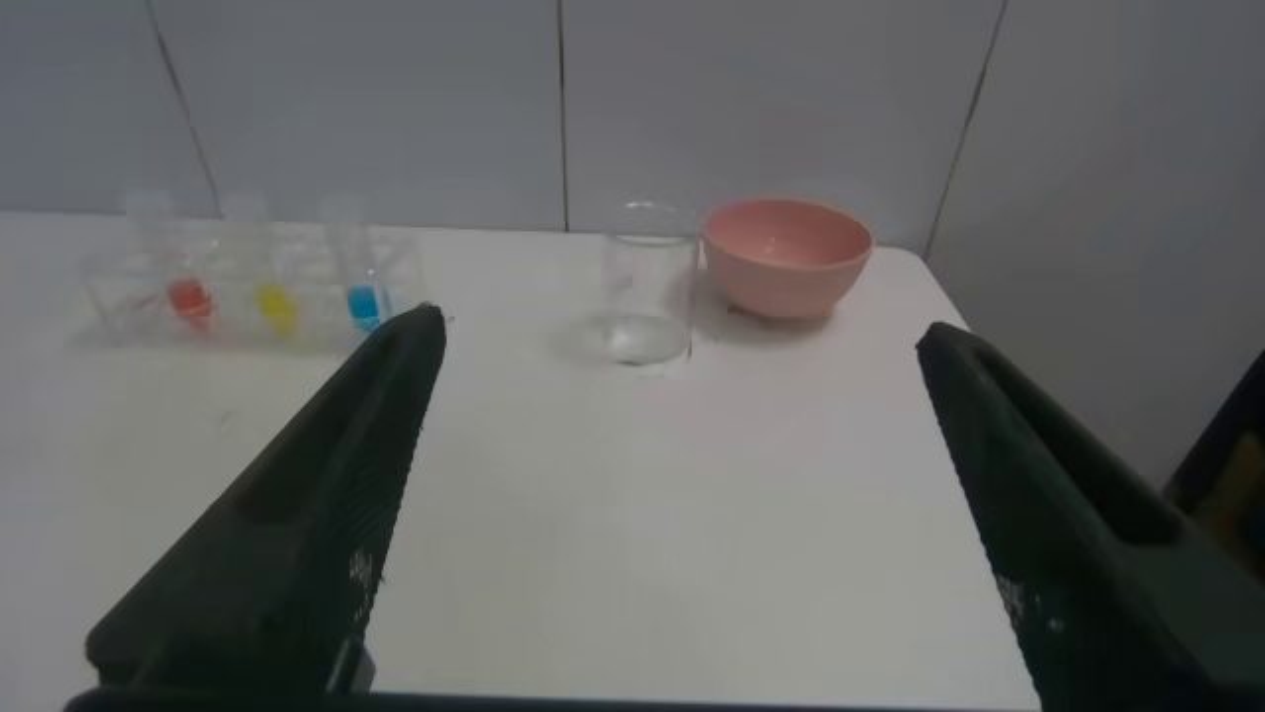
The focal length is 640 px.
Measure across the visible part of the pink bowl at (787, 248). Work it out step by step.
Real size: about 12.9 cm
Opposite edges: (706, 258), (868, 258)
Size in the image = 868 - 706 = 162 px
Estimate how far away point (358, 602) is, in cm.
8.3
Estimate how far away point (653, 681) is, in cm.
30.5
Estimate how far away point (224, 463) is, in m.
0.417
